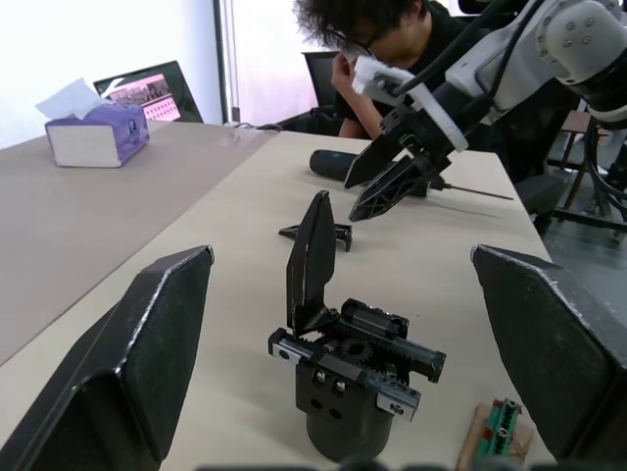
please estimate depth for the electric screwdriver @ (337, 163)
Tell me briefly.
I'd estimate 0.540 metres.
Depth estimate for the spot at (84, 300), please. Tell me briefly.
About 0.310 metres from the camera.
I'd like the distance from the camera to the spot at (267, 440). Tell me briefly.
I'd estimate 0.210 metres.
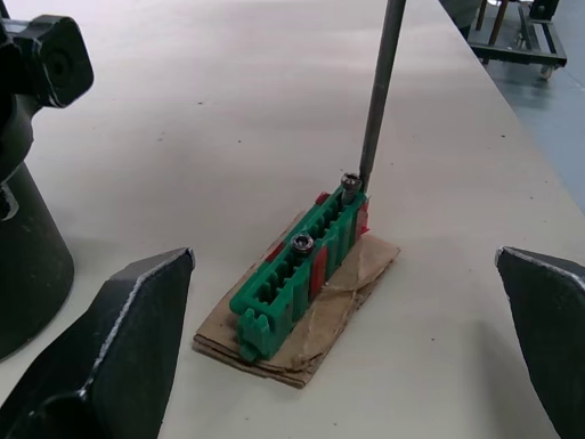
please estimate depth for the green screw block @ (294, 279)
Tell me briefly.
I'd estimate 0.097 metres.
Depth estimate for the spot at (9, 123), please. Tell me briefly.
About 0.083 metres from the camera.
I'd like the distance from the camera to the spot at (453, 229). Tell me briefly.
I'd estimate 0.131 metres.
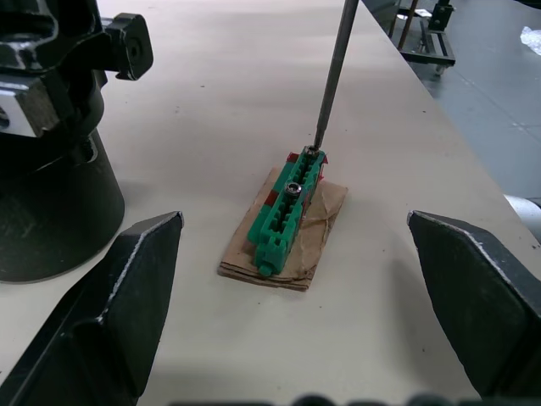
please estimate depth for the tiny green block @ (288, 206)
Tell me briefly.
I'd estimate 0.107 metres.
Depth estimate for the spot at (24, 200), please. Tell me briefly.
About 0.079 metres from the camera.
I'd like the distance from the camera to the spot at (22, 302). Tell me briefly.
I'd estimate 0.093 metres.
